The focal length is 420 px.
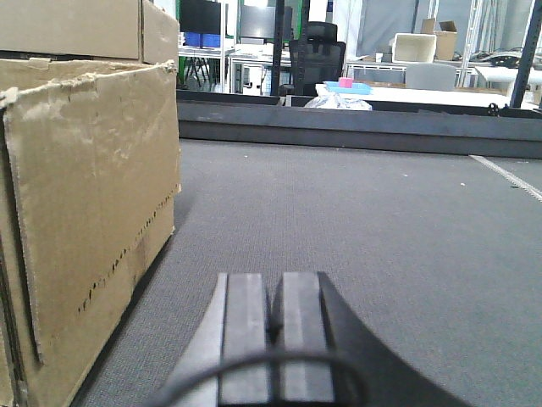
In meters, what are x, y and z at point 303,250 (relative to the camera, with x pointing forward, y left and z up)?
(0.485, -0.039, -0.070)

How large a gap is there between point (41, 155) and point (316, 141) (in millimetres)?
764

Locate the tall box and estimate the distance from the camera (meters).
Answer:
[93,186], 0.277 meters

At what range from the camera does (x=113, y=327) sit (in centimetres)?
33.4

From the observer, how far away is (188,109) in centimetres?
93.2

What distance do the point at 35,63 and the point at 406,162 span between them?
667mm

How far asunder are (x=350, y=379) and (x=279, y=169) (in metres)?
0.709

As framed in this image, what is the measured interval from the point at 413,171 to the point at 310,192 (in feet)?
0.817

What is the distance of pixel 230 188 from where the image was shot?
666 mm

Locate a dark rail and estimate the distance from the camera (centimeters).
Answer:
(355,126), 92.0 centimeters

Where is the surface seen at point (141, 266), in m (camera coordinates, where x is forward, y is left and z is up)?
(0.395, 0.121, -0.072)

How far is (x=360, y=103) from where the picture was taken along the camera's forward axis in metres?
1.700

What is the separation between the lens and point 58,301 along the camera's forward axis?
241 mm

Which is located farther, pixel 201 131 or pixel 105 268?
pixel 201 131

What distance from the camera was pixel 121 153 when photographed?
32.1 centimetres

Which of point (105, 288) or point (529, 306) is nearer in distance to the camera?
point (105, 288)

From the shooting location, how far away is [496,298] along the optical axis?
41.3 cm

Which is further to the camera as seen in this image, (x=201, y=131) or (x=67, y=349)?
(x=201, y=131)

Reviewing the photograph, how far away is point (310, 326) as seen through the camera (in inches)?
3.47
